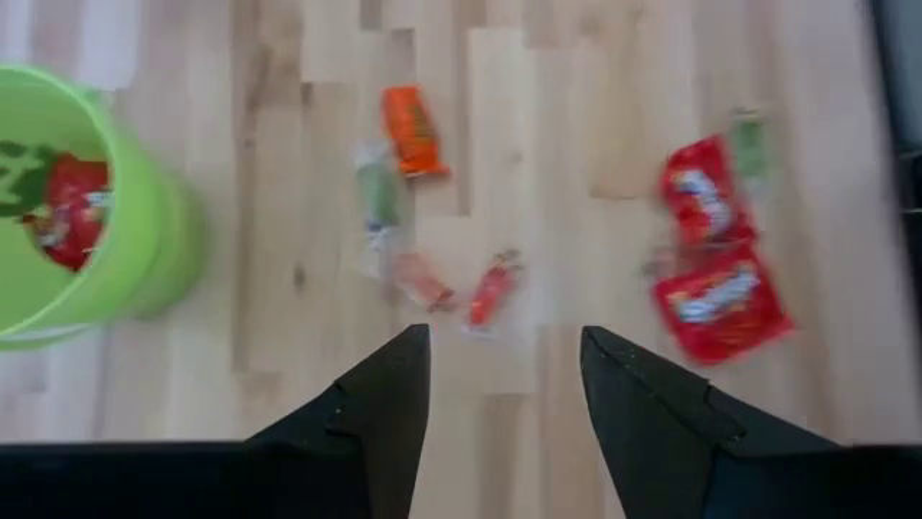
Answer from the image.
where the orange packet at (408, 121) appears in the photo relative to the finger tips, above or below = above
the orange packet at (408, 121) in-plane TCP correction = left: 5.3cm / up: 3.7cm
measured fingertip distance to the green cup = 24.5cm
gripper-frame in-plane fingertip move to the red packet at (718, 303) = right: 16.7cm / down: 8.2cm
